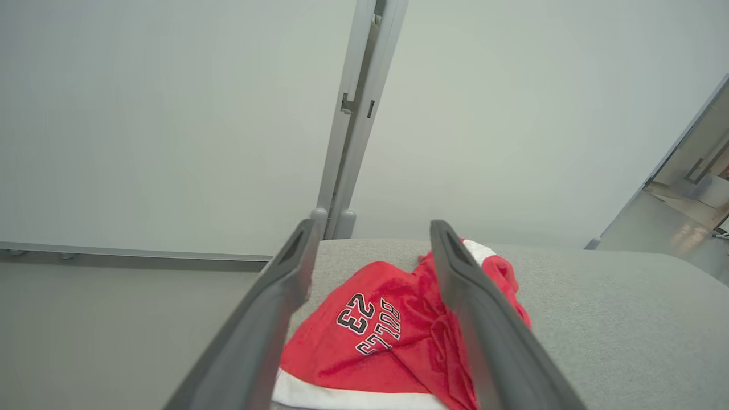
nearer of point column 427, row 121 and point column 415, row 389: point column 415, row 389
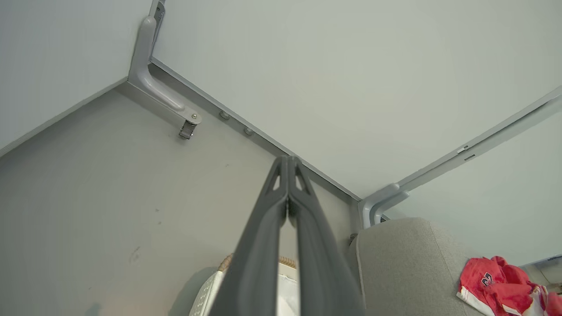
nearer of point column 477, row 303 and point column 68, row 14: point column 68, row 14
